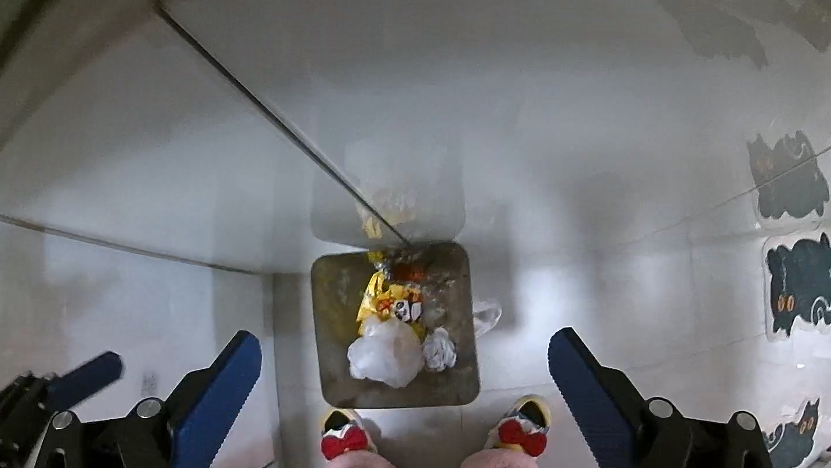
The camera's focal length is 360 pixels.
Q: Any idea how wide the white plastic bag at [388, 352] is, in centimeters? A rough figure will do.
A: about 10 centimeters
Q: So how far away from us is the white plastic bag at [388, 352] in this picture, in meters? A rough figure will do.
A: about 0.47 meters
